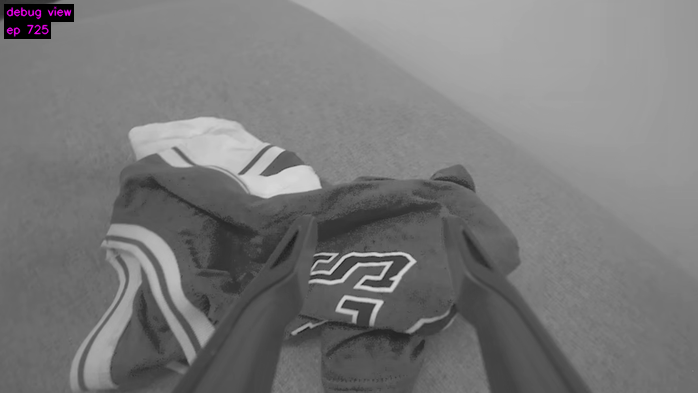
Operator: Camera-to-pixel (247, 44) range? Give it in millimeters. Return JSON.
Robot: {"answer_mm": 419}
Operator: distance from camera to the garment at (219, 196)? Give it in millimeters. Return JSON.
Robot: {"answer_mm": 194}
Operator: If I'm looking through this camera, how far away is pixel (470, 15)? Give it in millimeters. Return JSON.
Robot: {"answer_mm": 518}
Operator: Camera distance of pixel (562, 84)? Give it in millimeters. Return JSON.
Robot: {"answer_mm": 449}
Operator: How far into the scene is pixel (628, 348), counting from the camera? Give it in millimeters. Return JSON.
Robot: {"answer_mm": 208}
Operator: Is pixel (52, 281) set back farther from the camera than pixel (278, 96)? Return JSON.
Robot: {"answer": false}
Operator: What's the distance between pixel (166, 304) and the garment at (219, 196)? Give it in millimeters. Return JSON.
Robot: {"answer_mm": 64}
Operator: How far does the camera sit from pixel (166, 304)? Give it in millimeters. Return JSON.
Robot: {"answer_mm": 169}
